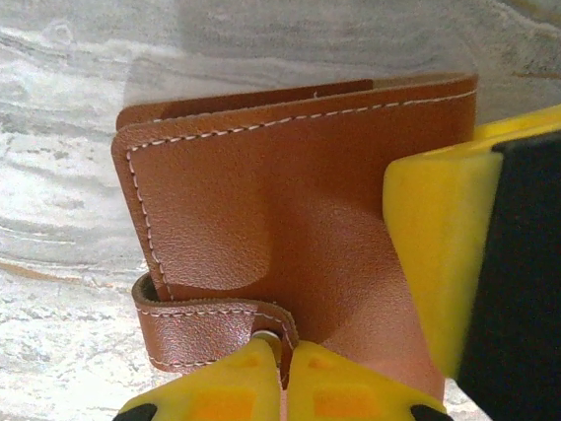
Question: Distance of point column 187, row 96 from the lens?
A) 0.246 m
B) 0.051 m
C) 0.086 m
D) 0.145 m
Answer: C

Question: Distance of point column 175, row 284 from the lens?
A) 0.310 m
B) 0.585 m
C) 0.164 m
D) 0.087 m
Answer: D

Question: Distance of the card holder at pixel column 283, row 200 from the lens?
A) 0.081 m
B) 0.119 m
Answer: A

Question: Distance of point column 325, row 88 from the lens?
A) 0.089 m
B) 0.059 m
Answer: A

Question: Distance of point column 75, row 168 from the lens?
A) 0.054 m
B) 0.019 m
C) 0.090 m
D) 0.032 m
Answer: C

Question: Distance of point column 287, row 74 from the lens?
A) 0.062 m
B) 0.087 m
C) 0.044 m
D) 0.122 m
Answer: B

